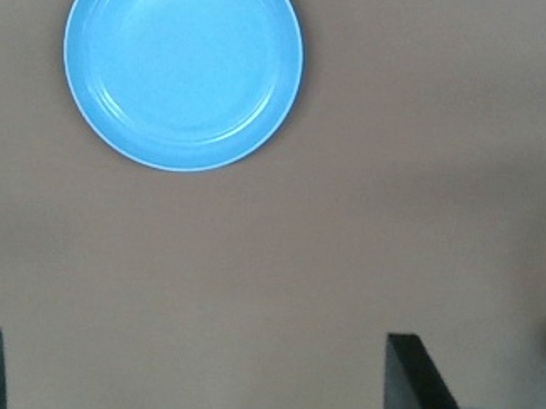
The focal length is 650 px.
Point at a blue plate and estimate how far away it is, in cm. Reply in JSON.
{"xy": [181, 34], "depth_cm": 54.8}
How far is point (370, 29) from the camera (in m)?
0.549
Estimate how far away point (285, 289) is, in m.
0.608
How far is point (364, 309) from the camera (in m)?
0.611
